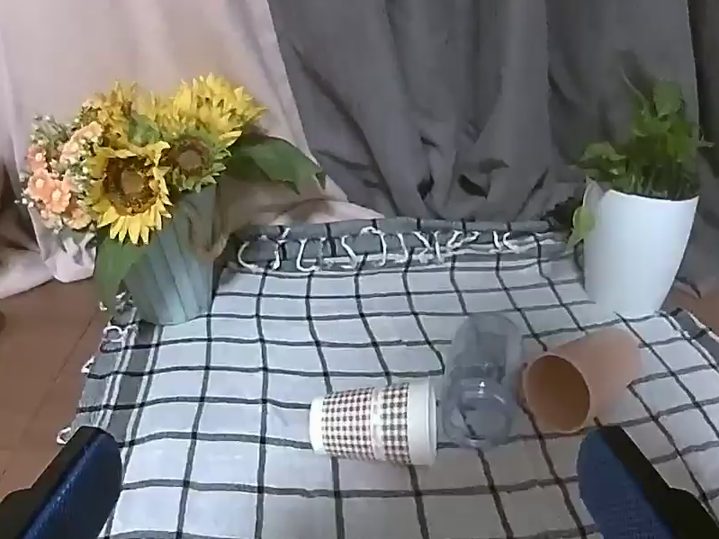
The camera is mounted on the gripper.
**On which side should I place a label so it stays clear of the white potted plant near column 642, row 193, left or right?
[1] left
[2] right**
1

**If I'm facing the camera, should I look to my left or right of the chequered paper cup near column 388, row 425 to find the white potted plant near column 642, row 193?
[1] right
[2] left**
2

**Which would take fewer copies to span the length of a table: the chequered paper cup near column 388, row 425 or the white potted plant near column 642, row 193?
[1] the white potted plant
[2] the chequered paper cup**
1

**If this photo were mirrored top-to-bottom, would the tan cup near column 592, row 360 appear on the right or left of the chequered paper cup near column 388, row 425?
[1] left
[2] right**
2

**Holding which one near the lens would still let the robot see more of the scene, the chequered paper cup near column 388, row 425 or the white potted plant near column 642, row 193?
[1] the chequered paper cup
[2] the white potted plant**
1

